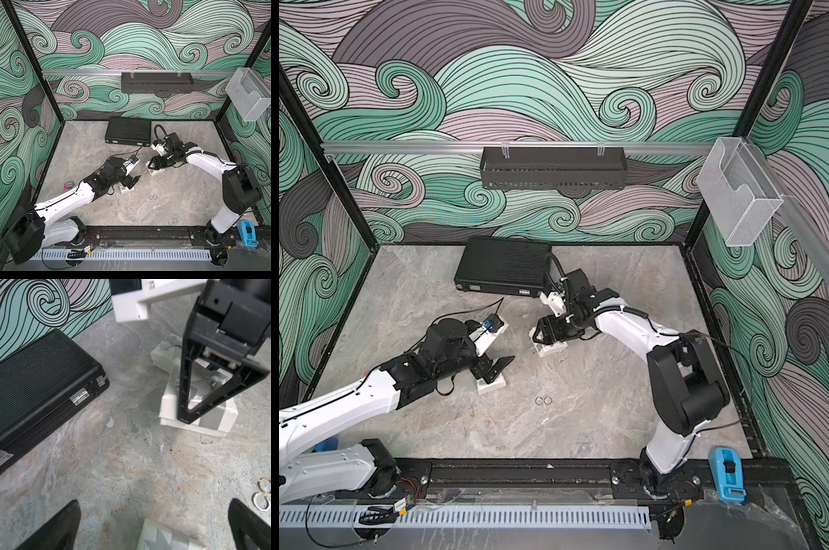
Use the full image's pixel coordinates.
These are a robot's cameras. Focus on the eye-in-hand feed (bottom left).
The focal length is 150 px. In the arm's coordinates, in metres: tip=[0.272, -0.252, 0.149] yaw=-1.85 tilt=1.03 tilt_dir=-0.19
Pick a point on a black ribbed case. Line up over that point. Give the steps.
Black ribbed case: at (10, 410)
Going straight down, the gripper lands at: (169, 511)
Offset right in the image ~ -0.266 m
Offset up in the image ~ 0.144 m
Image right, in the arm's axes = (cos(yaw), sin(yaw)) = (cos(-1.85), sin(-1.85)) = (-0.276, -0.961)
Image up, in the arm's axes = (-sin(yaw), cos(yaw)) = (0.961, -0.276)
Move = offset right * image right + offset up * image up = -0.266 * (-0.276, -0.961) + 0.144 * (0.961, -0.276) = (0.212, 0.216) m
Target = tip + move = (0.272, -0.252) + (0.212, 0.216) = (0.484, -0.036) m
Length of the move = sqrt(0.212**2 + 0.216**2) = 0.303 m
Lined up to begin with (within 0.02 m)? 0.303 >= 0.02, so no
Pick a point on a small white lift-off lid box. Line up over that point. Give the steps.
Small white lift-off lid box: at (219, 417)
Going straight down, the gripper lands at: (169, 511)
Offset right in the image ~ 0.059 m
Offset up in the image ~ 0.069 m
Image right, in the arm's axes = (cos(yaw), sin(yaw)) = (cos(-1.85), sin(-1.85)) = (-0.276, -0.961)
Image up, in the arm's axes = (-sin(yaw), cos(yaw)) = (0.961, -0.276)
Move = offset right * image right + offset up * image up = 0.059 * (-0.276, -0.961) + 0.069 * (0.961, -0.276) = (0.050, -0.076) m
Target = tip + move = (0.272, -0.252) + (0.050, -0.076) = (0.322, -0.328) m
Length of the move = sqrt(0.050**2 + (-0.076)**2) = 0.091 m
Lined up to begin with (within 0.02 m)? 0.091 >= 0.02, so no
